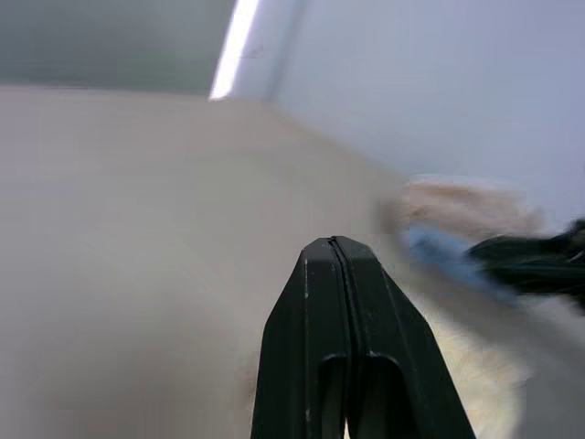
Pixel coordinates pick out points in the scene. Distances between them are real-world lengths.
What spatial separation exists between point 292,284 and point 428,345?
0.027 metres

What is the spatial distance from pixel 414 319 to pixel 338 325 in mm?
14

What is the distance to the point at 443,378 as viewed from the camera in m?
0.058

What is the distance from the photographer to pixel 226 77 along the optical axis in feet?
2.756

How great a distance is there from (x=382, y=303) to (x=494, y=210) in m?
0.375

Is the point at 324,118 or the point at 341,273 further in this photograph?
the point at 324,118

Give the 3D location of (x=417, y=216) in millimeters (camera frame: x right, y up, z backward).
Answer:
(133, 4, -386)

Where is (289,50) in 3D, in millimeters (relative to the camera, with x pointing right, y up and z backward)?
(-9, 389, -828)

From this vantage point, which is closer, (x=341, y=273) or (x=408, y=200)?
(x=341, y=273)

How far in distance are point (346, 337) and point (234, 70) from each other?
86.4cm

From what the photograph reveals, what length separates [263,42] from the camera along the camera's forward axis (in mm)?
828

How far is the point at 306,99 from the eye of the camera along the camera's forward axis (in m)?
0.829

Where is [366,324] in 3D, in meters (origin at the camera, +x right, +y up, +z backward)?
(0.013, -0.018, -0.062)

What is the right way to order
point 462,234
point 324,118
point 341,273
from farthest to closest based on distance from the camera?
point 324,118 > point 462,234 > point 341,273

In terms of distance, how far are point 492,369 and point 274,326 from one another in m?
0.265

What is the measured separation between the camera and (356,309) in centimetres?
6.5

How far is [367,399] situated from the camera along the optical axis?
0.062 m

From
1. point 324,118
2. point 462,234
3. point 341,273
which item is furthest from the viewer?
point 324,118

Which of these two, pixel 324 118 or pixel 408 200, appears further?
pixel 324 118

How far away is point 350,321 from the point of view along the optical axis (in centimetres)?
6.3

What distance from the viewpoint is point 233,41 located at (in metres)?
0.813

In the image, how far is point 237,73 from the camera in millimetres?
835

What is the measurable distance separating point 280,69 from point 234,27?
0.134 metres
